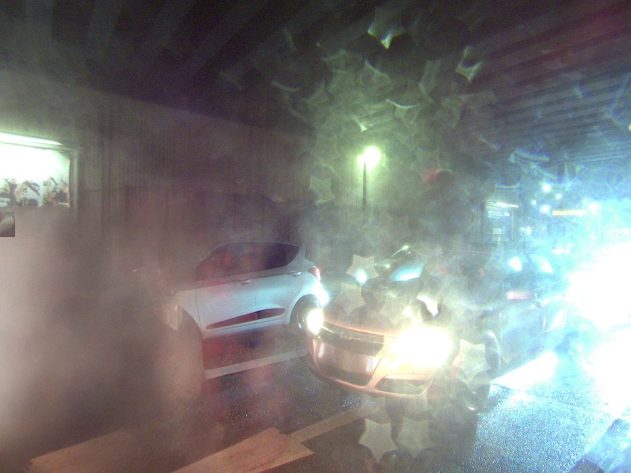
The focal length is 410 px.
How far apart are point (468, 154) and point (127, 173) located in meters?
15.3

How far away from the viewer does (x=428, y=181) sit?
779 inches

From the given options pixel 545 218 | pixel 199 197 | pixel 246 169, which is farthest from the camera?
pixel 545 218

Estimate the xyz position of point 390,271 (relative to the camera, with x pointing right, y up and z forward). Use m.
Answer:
(0.90, -0.41, 4.94)

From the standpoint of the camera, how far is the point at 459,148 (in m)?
18.3

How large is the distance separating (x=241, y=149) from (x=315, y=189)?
3255mm

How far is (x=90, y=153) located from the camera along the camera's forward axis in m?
9.95

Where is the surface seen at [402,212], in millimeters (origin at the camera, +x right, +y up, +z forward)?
(3908, 1035, 18440)

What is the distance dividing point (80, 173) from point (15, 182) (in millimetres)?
1301

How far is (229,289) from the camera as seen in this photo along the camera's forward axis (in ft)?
18.0

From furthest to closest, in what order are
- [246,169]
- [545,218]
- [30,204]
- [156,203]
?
[545,218] → [246,169] → [156,203] → [30,204]

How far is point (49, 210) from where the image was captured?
9.30 meters

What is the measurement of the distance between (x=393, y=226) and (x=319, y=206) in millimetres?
4380

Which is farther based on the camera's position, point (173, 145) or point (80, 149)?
point (173, 145)

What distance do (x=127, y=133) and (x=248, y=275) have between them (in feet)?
22.5

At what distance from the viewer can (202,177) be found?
11909 millimetres

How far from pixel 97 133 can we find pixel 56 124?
0.85 metres

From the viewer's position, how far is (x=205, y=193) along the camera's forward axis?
1196cm

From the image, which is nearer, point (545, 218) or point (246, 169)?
point (246, 169)

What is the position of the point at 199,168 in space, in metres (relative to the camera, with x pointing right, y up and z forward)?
(-3.32, 1.89, 11.87)

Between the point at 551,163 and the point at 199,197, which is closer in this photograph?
the point at 199,197

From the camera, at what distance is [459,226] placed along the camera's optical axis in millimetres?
21761

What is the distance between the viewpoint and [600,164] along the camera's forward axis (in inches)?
840
